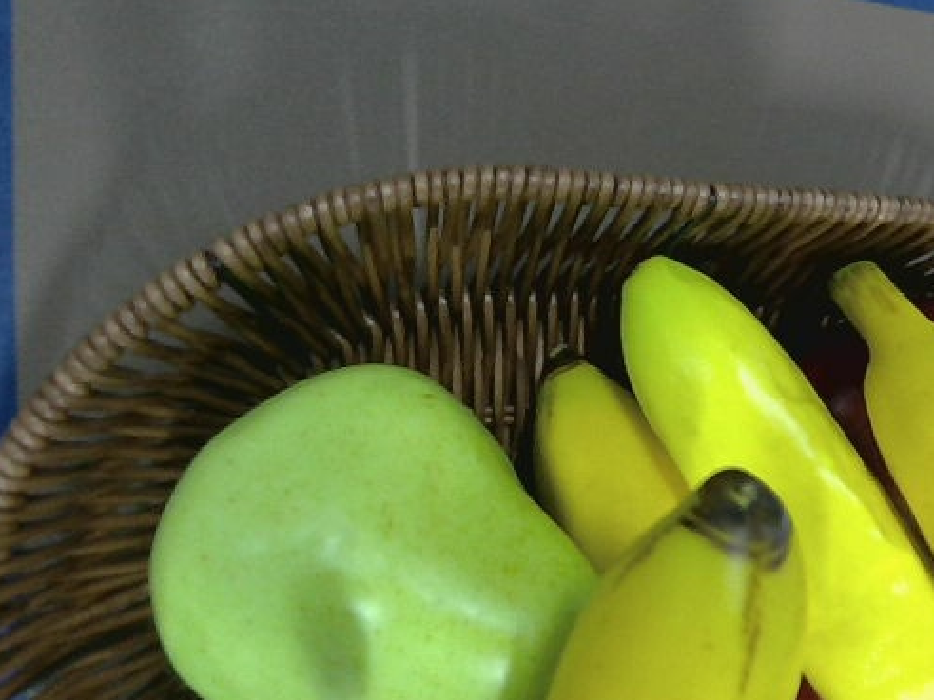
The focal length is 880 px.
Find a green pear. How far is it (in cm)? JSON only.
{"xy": [362, 575], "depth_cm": 15.7}
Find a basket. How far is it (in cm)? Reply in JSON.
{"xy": [451, 274], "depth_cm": 20.5}
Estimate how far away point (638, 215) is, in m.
0.193
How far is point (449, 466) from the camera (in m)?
0.169
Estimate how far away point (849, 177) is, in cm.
25.2
